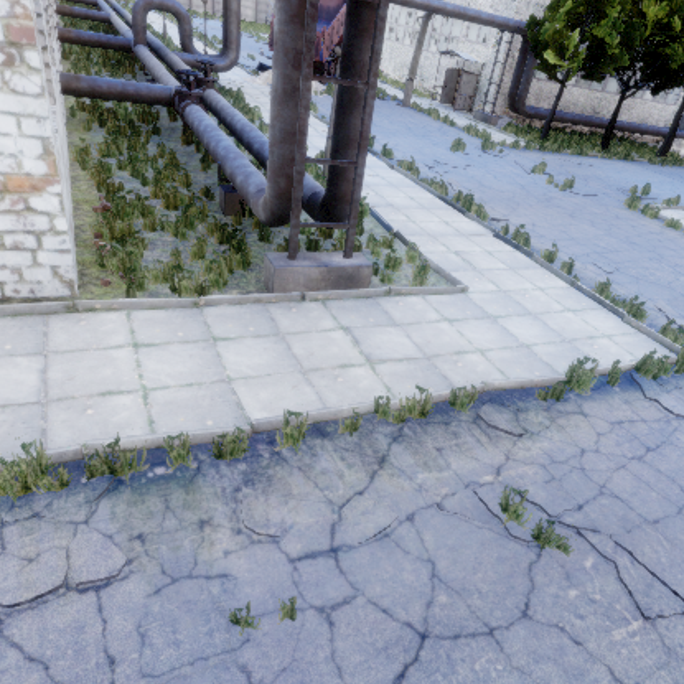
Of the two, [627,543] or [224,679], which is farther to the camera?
[627,543]

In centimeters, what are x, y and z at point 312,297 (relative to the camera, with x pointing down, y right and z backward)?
(-71, -46, -912)

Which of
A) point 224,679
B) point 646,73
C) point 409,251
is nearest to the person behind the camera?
point 224,679

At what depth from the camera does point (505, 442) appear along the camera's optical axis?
650 cm

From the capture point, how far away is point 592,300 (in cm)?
1101

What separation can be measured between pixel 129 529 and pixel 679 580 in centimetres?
536

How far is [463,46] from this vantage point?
36.1 m

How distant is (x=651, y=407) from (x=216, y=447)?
6413 mm

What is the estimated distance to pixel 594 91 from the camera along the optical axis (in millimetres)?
36311

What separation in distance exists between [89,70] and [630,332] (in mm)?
23160

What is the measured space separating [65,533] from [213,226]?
7.31 metres

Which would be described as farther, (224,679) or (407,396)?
(407,396)

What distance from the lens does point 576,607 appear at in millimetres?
4531

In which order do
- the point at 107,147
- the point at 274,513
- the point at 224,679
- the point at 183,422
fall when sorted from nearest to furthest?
the point at 224,679 < the point at 274,513 < the point at 183,422 < the point at 107,147

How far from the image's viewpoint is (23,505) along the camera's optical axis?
4.89 meters

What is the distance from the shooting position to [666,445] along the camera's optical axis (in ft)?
22.5

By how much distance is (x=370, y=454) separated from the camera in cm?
603

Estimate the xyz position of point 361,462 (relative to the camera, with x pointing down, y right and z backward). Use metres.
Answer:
(1.38, 0.24, -5.89)

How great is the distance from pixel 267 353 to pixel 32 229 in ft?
11.4

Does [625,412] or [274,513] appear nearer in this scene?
[274,513]

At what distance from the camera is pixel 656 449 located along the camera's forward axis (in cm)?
676

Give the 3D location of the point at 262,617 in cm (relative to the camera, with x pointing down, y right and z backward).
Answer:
(225, -63, -420)

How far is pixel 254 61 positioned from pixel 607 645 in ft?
140
